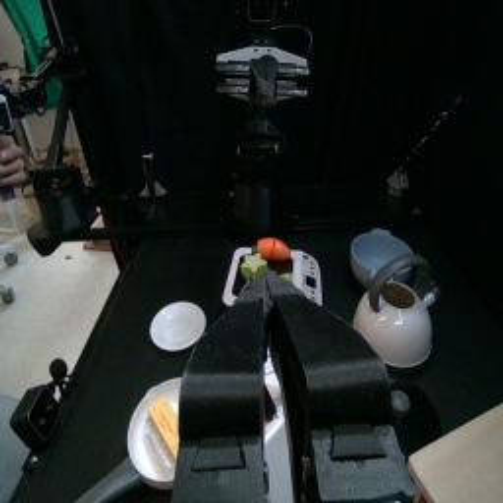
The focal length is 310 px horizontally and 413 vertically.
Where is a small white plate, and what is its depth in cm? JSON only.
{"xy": [177, 325], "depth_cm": 55.7}
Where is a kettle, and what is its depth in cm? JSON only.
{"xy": [393, 317], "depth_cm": 46.8}
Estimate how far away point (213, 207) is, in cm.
91.4
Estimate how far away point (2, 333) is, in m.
1.538
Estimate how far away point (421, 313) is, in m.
0.475
